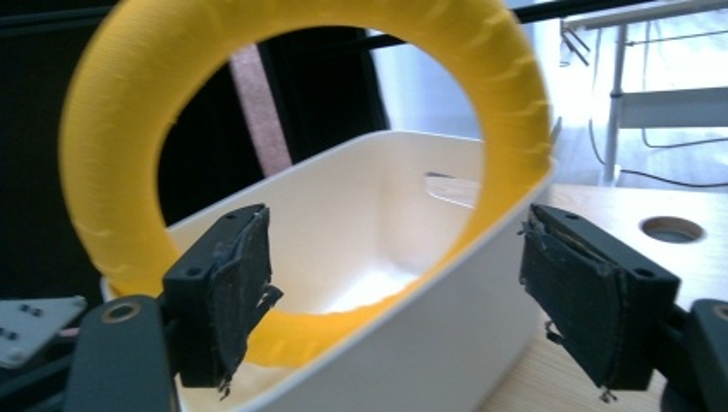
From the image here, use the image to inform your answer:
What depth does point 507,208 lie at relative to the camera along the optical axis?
0.724ft

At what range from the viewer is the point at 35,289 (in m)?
0.99

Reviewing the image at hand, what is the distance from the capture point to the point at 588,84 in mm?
2308

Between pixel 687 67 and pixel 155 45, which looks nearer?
pixel 155 45

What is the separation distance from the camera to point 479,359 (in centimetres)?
22.9

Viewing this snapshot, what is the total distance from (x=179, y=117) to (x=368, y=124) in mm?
824

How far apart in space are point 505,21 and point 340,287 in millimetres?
268

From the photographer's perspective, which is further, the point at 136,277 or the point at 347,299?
the point at 347,299

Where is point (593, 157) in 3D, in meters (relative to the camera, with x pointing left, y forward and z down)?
(-1.104, 1.782, -0.233)

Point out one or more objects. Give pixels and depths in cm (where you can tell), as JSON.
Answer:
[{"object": "white bin", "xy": [430, 344], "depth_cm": 18.0}, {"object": "yellow ring", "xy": [311, 95]}]

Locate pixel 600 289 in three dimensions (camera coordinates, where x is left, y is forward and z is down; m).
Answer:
(-0.048, 0.075, 0.017)

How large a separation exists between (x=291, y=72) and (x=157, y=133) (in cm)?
143.5

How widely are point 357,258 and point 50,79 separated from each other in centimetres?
104.4

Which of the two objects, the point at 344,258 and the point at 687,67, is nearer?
the point at 344,258

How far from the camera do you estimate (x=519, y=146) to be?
209 mm

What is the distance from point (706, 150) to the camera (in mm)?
1739

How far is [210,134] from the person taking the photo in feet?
4.46

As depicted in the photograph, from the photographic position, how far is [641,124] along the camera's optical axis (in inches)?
59.14
